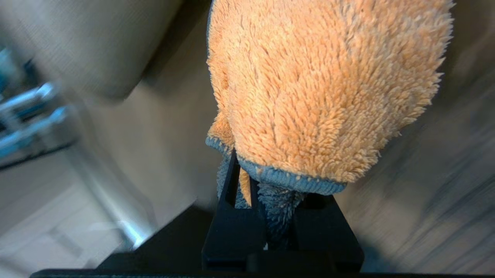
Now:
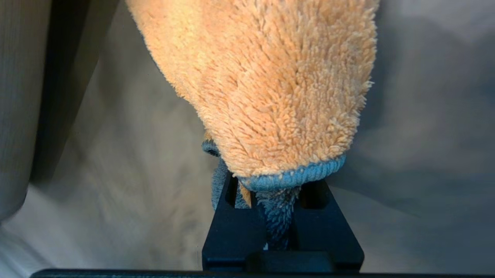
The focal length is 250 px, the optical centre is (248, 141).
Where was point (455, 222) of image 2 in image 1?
out of view
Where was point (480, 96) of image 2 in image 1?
out of view
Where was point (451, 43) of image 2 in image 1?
out of view
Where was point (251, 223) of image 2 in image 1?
on the gripper
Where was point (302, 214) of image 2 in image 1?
on the gripper
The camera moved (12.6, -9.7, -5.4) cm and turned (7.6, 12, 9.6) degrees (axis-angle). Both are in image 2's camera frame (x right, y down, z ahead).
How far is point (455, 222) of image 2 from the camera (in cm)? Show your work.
Match in image 1: out of view, so can't triangulate
Depth ≈ 9.8 cm
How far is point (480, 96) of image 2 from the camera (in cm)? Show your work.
Match in image 1: out of view, so can't triangulate
Depth ≈ 7.5 cm
